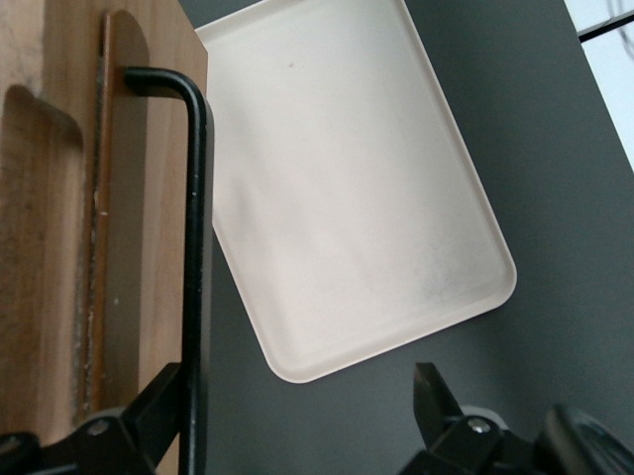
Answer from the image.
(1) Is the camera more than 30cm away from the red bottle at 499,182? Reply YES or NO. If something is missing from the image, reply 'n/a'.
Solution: n/a
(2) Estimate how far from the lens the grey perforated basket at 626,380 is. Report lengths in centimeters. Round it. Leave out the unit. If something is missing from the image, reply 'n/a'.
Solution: n/a
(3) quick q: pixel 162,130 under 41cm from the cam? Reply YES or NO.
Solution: YES
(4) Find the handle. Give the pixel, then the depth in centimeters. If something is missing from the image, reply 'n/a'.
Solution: 199,248, 14cm
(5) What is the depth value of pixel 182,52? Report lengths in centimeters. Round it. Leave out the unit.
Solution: 21
